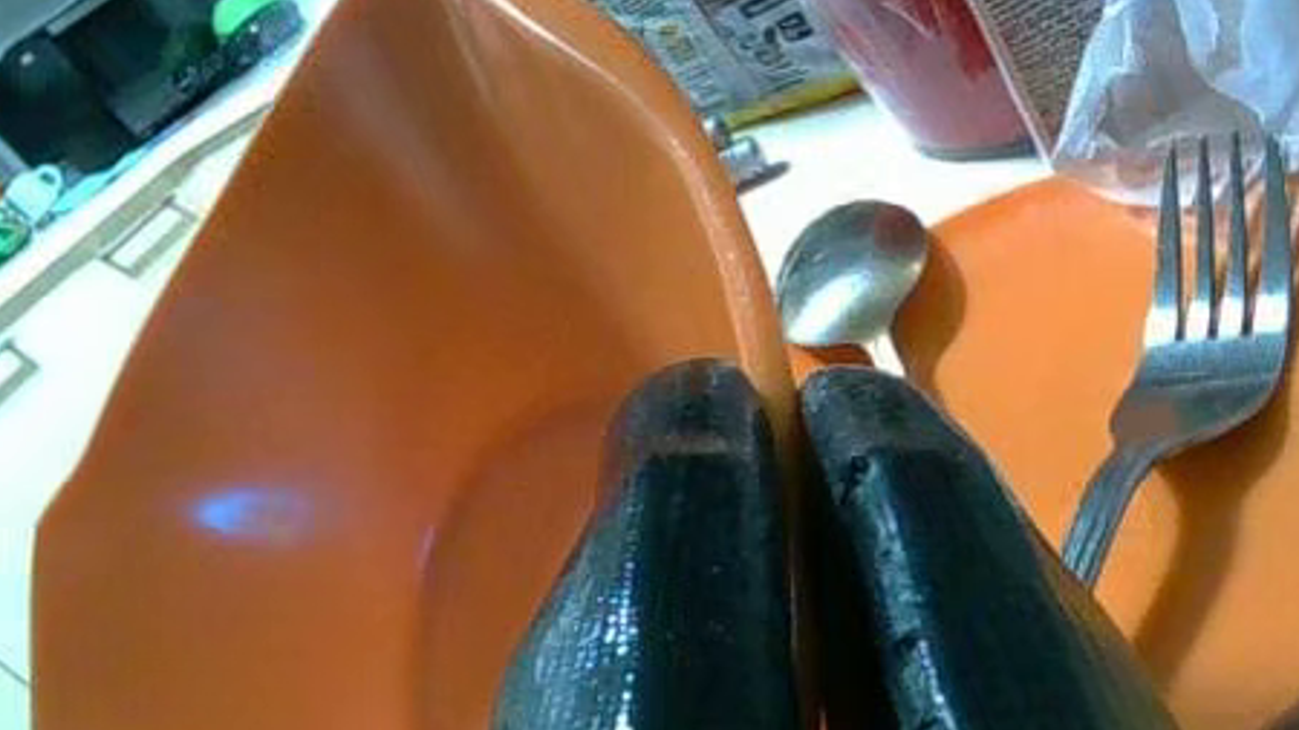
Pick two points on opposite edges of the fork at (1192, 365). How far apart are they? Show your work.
True size ~ 2.2 cm
Opposite edges: (1142, 352), (1273, 387)
Apparent size = sqrt((1273 - 1142)**2 + (387 - 352)**2) = 136 px
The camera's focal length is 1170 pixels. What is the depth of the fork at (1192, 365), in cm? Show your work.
Depth = focal length * true size / apparent size = 1170 * 2.2 / 136 = 18.9 cm
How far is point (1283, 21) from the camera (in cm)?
18.3
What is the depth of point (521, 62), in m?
0.160
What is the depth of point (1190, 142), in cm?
21.4
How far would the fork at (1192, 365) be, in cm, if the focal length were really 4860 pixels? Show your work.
Depth = focal length * true size / apparent size = 4860 * 2.2 / 136 = 78.6 cm
